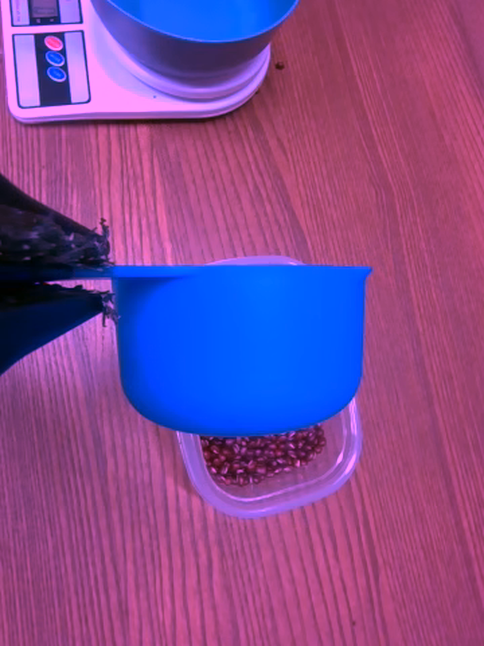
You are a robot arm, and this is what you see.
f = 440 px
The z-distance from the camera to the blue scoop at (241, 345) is 9.0 cm.
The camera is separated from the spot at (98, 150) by 34.7 cm.
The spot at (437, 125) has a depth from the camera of 43.7 cm.
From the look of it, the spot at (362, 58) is 42.6 cm from the camera.
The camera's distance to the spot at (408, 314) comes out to 39.6 cm.
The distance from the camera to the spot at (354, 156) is 40.5 cm.
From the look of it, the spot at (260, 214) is 37.3 cm from the camera.
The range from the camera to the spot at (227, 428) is 9.7 cm.
